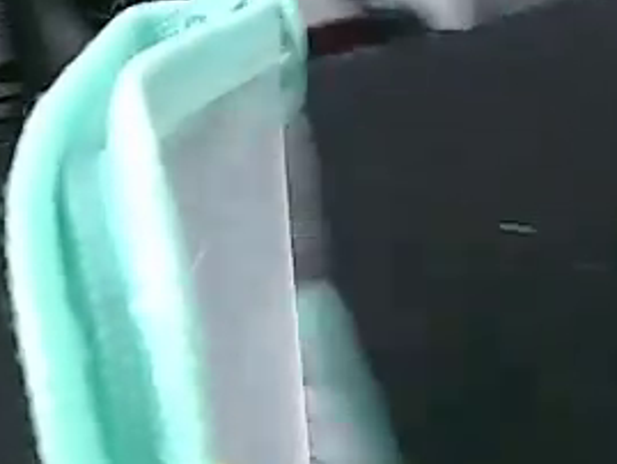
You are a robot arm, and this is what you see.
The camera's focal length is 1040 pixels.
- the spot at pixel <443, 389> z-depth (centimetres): 40.8
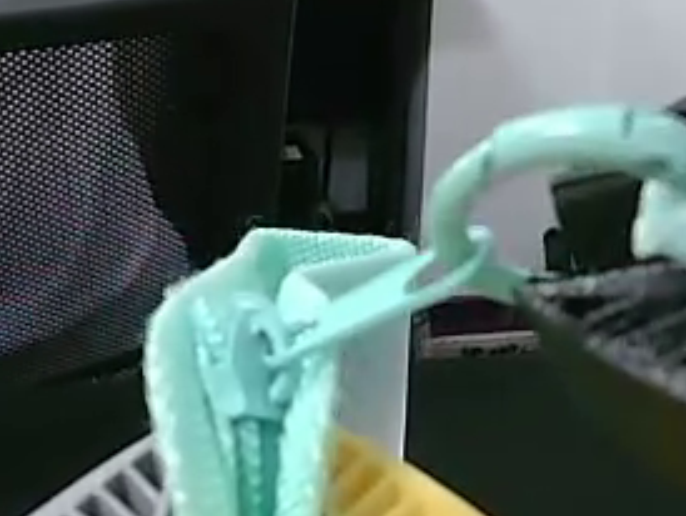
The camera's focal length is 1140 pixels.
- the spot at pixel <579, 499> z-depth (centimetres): 41.9
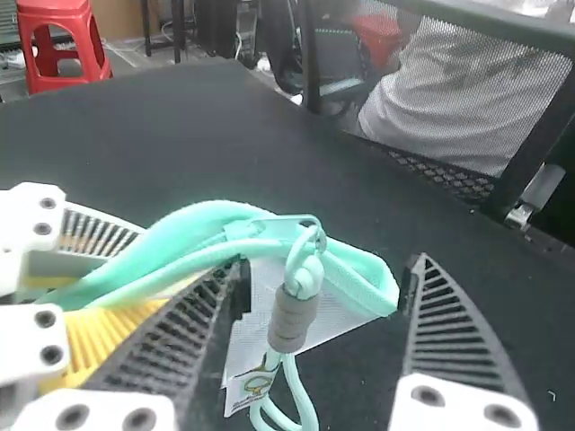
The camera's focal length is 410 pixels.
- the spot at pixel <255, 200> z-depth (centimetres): 47.7
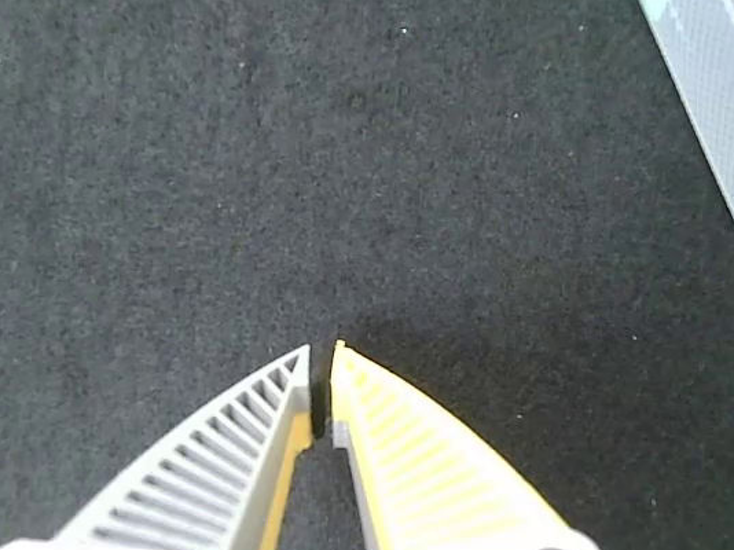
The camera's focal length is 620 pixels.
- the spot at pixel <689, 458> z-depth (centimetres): 13.3
